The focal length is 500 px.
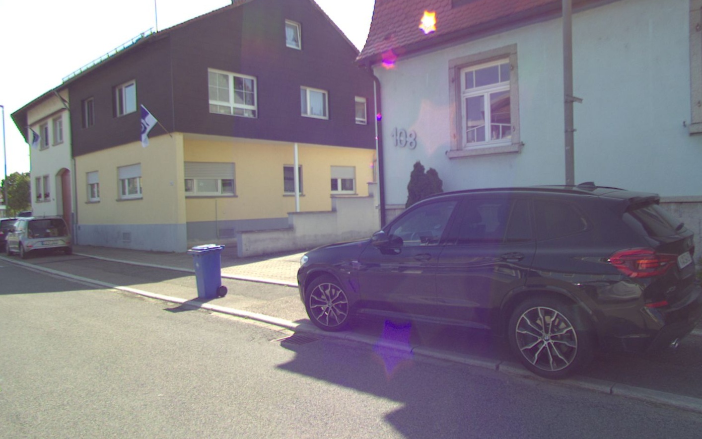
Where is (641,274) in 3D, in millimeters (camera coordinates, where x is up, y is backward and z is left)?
(-416, -3852, -2274)

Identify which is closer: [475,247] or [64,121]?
[475,247]

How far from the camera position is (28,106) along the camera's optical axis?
2593 cm

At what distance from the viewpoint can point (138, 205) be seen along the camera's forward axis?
19.3 m

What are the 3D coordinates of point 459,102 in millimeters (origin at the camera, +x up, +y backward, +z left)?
(2285, -9885, -2184)

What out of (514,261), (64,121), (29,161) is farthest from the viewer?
(29,161)

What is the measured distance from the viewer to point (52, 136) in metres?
25.9

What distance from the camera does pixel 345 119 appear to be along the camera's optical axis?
22.9 m

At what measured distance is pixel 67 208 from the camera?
83.6 feet

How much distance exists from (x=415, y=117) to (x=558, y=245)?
677 centimetres

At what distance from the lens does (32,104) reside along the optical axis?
2562cm

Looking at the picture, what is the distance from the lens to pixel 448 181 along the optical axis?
32.7ft

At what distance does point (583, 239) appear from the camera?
412cm

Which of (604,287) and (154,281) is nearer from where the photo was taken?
(604,287)

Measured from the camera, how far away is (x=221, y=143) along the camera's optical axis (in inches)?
789

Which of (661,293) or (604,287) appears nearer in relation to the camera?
(661,293)

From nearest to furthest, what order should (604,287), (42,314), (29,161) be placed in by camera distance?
(604,287) → (42,314) → (29,161)

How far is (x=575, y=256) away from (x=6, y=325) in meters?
7.77

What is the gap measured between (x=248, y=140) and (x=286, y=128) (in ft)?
5.85

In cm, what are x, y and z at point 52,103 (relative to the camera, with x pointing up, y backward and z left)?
(582, -2566, 1534)

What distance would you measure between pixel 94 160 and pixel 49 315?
15902 mm

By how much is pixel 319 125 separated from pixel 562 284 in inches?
731

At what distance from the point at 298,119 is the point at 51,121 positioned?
14.2 metres
